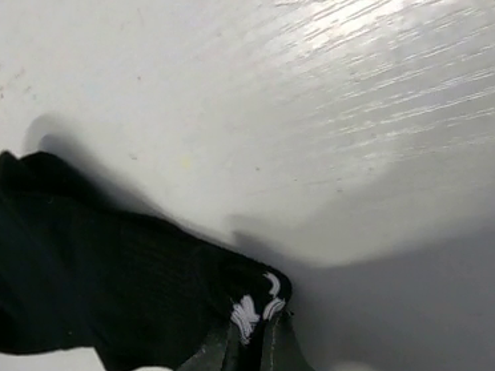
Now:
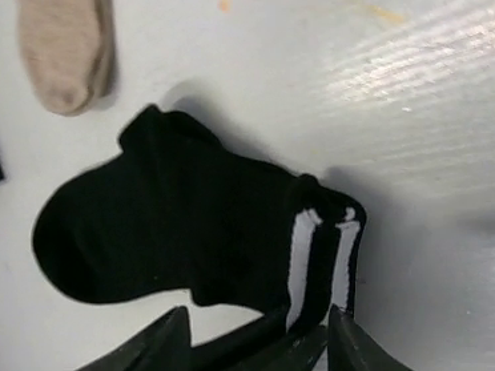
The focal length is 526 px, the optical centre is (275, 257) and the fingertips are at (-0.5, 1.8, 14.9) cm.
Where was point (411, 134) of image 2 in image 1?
[293, 132]
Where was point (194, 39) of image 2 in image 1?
[21, 27]
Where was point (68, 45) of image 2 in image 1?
out of view
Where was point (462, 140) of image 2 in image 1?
[360, 135]
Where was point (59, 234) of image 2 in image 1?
out of view
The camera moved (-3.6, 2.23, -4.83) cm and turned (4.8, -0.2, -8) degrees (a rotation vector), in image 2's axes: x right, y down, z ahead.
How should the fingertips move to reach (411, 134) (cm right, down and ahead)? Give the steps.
Same point in image 1: (293, 132)
Lens distortion: small
With the camera's turn undone = (293, 132) rotated by (-4.8, 0.2, 8) degrees = (308, 181)
Disparity in x = 308 - 411 = -103 px
Pixels from centre = 308 - 275 = 33 px
Depth = (focal length × move right - pixels from centre × move ahead) / disparity = (526 × (-3.6) - 33 × (-4.83)) / (-103) = (-1893.6 - (-159.39)) / (-103) = -1734.21 / (-103) = 16.8 cm
Right of the camera = (x - centre x) × depth / focal length = (411 - 275) × 16.8 / 526 = 4.3 cm
Down from the camera = (y - centre y) × depth / focal length = (134 - 257) × 16.8 / 526 = -3.9 cm
Offset = (right, down, depth) - fingertips = (4.3, -3.9, 16.8) - (-0.5, 1.8, 14.9) = (4.8, -5.7, 1.9) cm
Would closing now pinch that exact spot? no
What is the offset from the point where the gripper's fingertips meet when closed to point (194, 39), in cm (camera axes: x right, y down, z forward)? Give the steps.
Same point in image 1: (21, 27)
Lens distortion: small
With the camera's turn undone = (21, 27) rotated by (-4.8, 0.2, 8) degrees = (62, 47)
Disparity in x = 62 - 194 = -132 px
Pixels from centre = 62 - 275 = -213 px
Depth = (focal length × move right - pixels from centre × move ahead) / disparity = (526 × (-3.6) - (-213) × (-4.83)) / (-132) = (-1893.6 - 1028.79) / (-132) = -2922.39 / (-132) = 22.1 cm
Right of the camera = (x - centre x) × depth / focal length = (194 - 275) × 22.1 / 526 = -3.4 cm
Down from the camera = (y - centre y) × depth / focal length = (39 - 257) × 22.1 / 526 = -9.2 cm
Offset = (right, down, depth) - fingertips = (-3.4, -9.2, 22.1) - (-0.5, 1.8, 14.9) = (-2.9, -11.0, 7.2) cm
Would closing now pinch that exact spot? no
